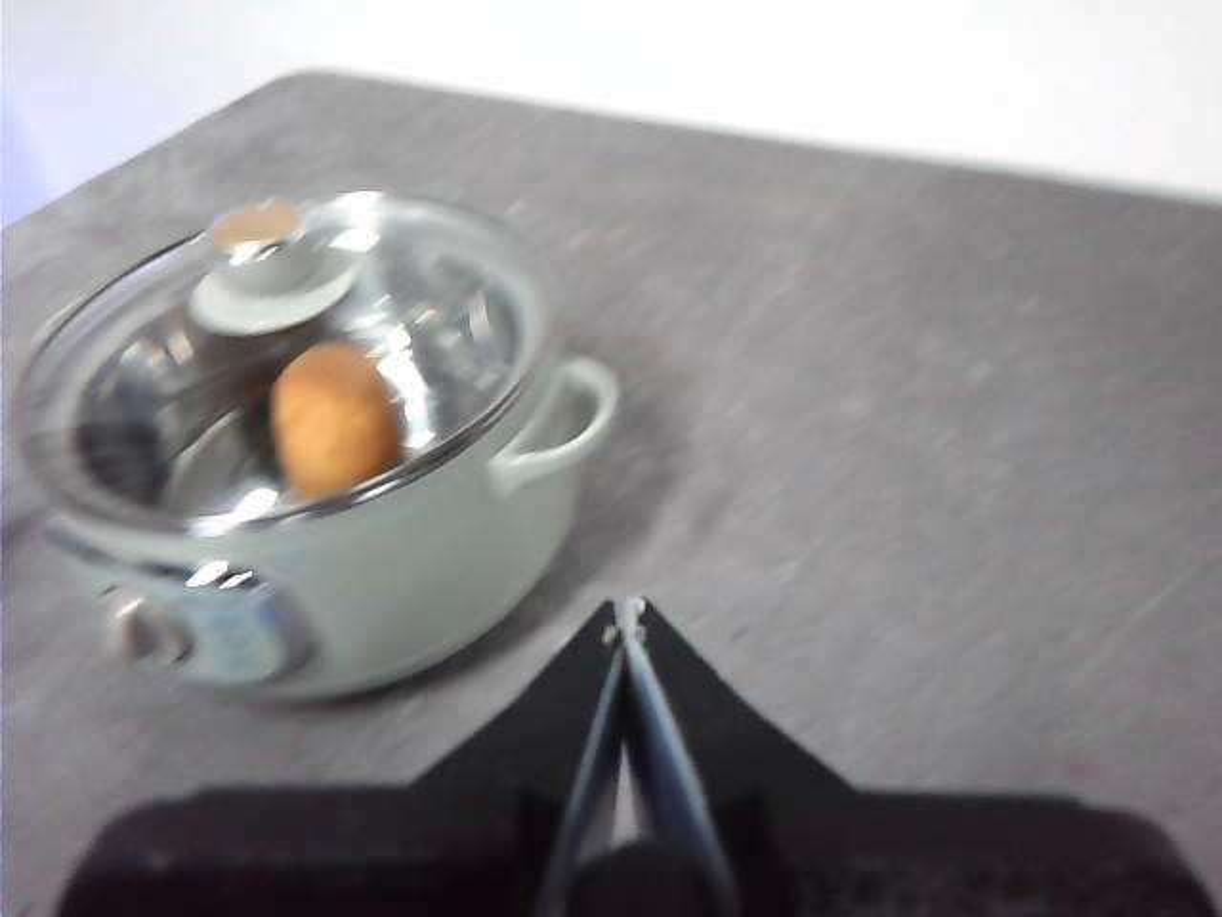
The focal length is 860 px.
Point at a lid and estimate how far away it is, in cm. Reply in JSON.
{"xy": [287, 373], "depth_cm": 42.8}
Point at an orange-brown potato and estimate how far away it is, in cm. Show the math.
Location: (333, 417)
Opposite edges: (273, 437), (391, 397)
Size in pixels = √((391 - 273)² + (437 - 397)²) = 125 px
True size ≈ 5.9 cm
Depth = focal length · true size / size in pixels = 860 · 5.9 / 125 = 40.6 cm
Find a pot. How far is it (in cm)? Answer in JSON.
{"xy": [363, 554], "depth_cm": 34.4}
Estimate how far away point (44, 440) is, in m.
0.37
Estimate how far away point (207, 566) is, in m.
0.33
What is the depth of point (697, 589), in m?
0.45
